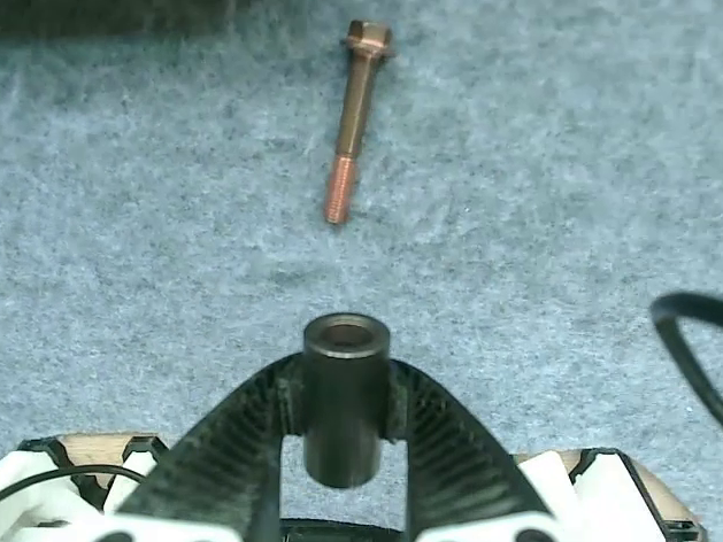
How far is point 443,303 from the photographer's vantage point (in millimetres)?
228

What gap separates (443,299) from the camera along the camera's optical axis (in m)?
0.23

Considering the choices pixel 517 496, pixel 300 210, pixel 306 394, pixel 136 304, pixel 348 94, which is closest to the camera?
pixel 517 496

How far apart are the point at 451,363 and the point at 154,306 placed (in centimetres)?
13.8

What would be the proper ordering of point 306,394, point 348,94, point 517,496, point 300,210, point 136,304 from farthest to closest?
point 136,304, point 300,210, point 348,94, point 306,394, point 517,496

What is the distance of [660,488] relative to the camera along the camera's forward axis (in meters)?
0.25

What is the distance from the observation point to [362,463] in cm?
11.5

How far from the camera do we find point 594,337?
0.23 metres

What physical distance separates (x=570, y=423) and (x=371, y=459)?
0.16 meters

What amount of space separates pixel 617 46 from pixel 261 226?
0.506 ft

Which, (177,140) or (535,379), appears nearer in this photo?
(177,140)

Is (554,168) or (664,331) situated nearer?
(554,168)

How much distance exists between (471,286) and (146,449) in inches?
7.10

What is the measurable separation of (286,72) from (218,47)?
0.03m

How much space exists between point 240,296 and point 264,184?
5.3 centimetres

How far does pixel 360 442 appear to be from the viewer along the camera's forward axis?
0.369 feet

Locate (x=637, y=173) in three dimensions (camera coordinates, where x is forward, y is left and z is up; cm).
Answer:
(20.3, -10.9, 3.8)

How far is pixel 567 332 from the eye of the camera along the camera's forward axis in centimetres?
22.8

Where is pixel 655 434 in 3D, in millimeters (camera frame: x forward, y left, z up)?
(243, -140, -78)

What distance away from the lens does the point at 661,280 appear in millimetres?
217

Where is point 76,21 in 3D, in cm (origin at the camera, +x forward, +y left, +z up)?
(19.9, 10.8, 9.5)

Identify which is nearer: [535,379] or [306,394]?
[306,394]

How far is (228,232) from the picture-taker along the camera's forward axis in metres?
0.22
